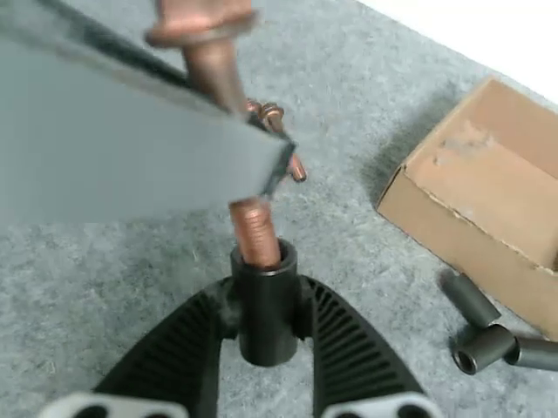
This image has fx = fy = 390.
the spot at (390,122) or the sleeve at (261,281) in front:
The sleeve at (261,281)
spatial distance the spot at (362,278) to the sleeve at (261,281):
170 mm
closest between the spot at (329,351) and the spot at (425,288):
The spot at (329,351)
